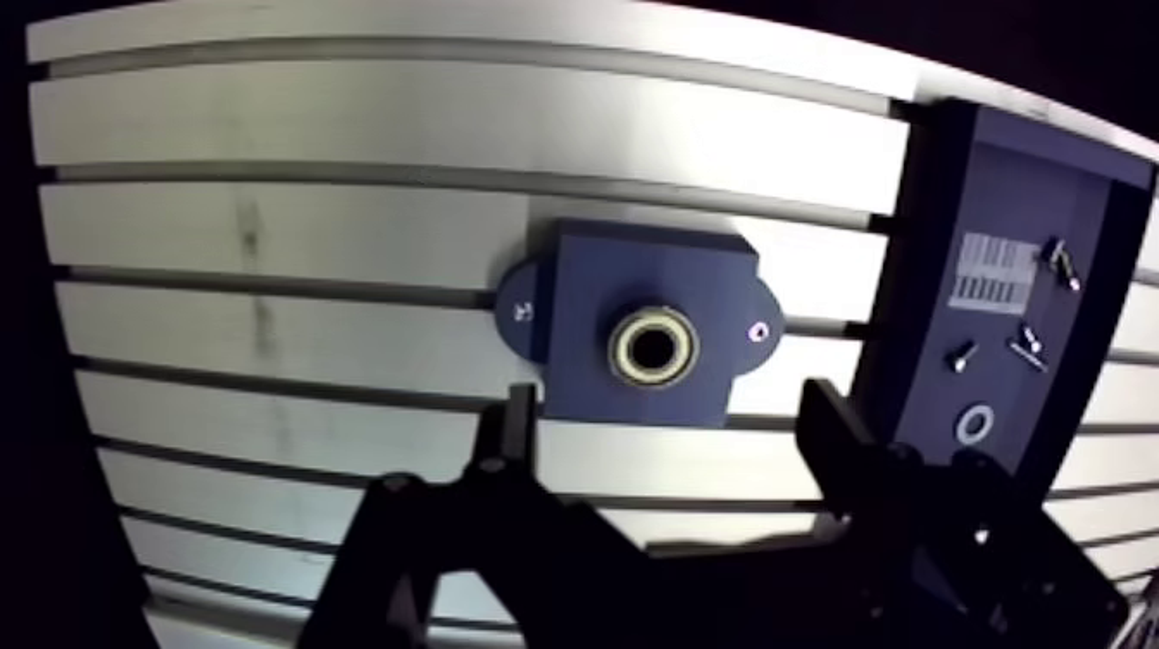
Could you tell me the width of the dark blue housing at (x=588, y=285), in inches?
3.1
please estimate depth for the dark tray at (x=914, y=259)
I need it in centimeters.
25.1
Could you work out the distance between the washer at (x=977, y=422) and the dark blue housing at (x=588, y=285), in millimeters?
221
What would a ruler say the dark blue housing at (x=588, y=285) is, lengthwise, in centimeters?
11.7
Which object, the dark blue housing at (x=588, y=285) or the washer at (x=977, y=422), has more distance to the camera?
washer
